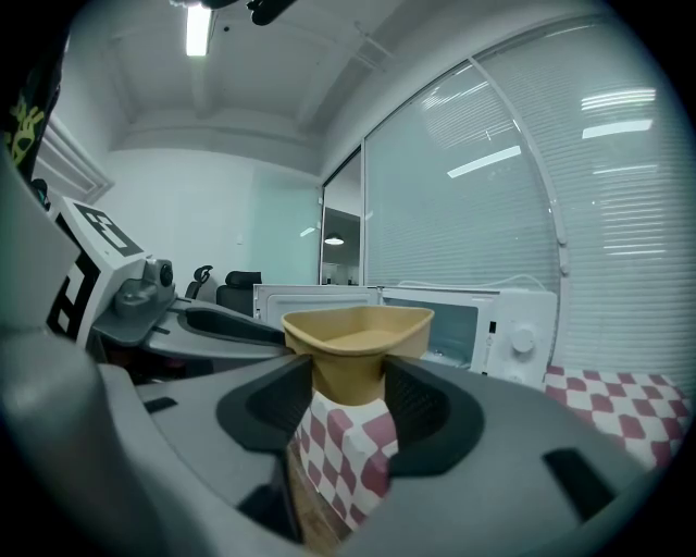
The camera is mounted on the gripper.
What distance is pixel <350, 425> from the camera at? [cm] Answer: Estimated at 25cm.
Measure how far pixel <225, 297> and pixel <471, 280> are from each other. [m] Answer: It's about 1.70m.
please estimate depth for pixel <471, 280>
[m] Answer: Around 0.59m.
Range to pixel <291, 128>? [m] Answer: It's roughly 1.85m from the lens.
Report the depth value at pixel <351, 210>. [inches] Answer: 67in or so.
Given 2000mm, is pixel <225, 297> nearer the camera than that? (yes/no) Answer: Yes
